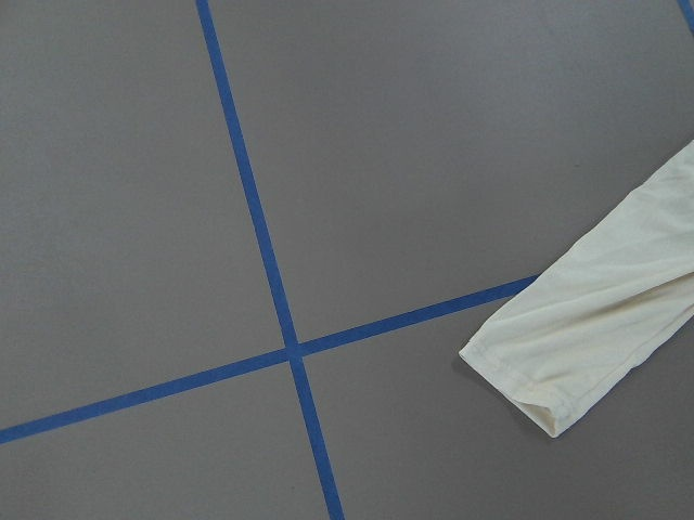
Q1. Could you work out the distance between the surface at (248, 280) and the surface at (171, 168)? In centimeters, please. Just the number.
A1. 11.3

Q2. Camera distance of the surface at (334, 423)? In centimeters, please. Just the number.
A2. 37.2

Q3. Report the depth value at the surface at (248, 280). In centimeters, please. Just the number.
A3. 39.1

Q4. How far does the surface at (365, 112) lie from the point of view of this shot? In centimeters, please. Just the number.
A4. 41.7

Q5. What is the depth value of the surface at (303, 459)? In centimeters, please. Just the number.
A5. 36.7

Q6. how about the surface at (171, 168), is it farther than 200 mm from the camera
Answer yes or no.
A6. Yes

